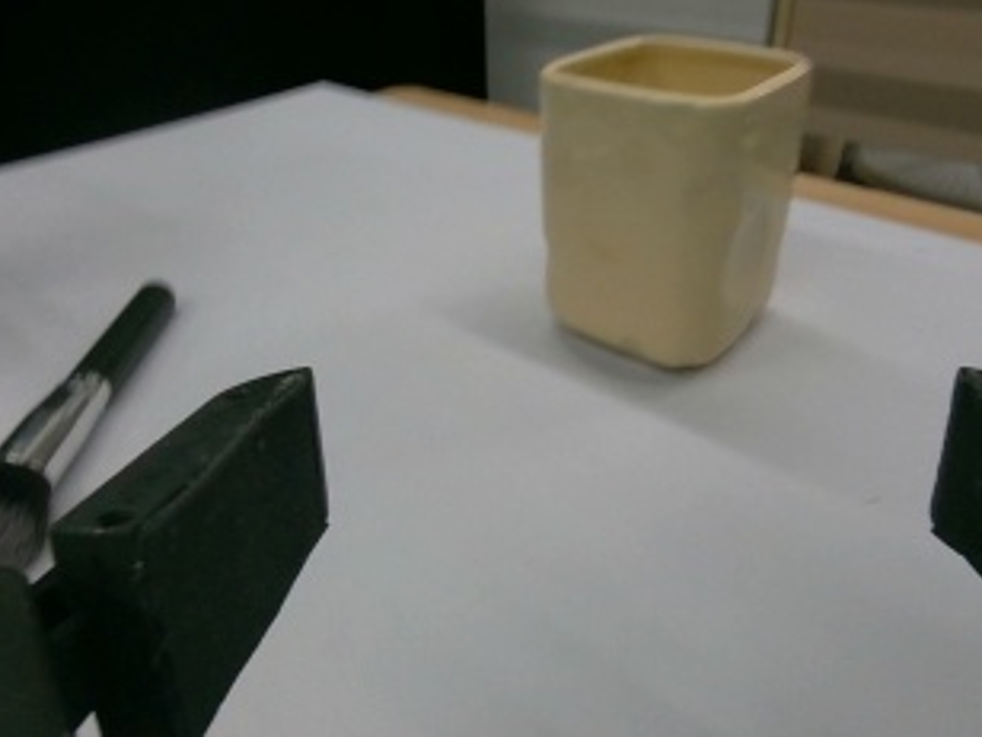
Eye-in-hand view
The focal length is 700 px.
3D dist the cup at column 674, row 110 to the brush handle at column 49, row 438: 236 millimetres
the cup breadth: 94 millimetres
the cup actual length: 138 millimetres
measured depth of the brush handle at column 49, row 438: 234 millimetres
